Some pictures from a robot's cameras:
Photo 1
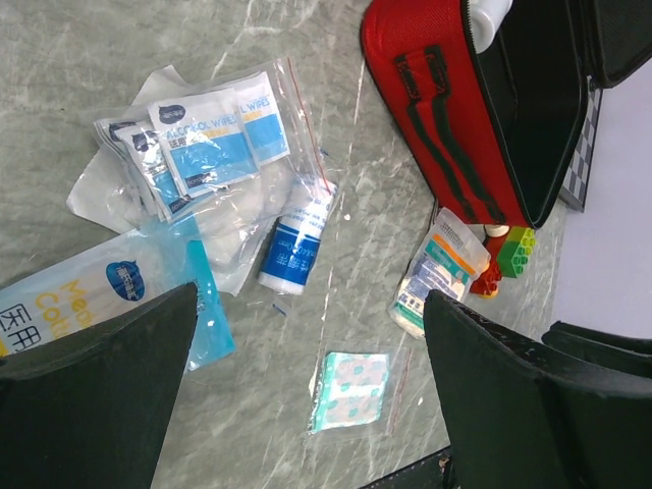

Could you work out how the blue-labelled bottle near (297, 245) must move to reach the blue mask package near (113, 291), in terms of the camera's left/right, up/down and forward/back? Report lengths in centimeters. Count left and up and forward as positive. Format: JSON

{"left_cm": 8.5, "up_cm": -2.2, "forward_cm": -6.8}

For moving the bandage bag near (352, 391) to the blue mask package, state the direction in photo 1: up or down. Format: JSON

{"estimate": "up"}

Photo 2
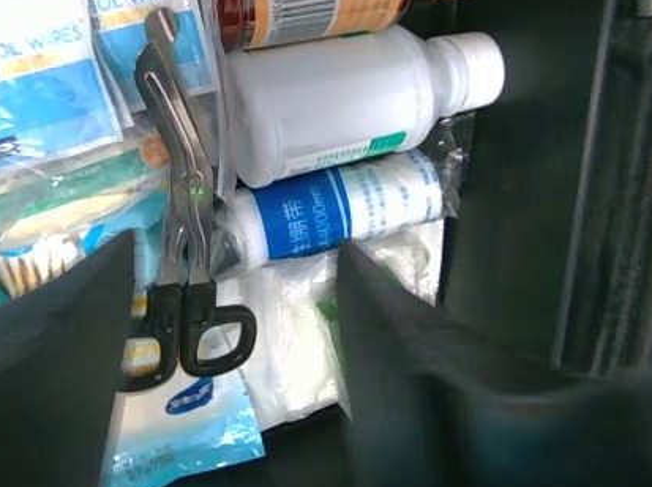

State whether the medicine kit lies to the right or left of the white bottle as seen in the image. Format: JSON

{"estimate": "left"}

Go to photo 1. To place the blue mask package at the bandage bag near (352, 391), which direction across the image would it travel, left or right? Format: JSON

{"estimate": "right"}

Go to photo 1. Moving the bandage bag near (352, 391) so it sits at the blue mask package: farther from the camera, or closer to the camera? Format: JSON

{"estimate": "closer"}

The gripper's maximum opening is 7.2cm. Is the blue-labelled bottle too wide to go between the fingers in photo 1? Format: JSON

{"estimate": false}

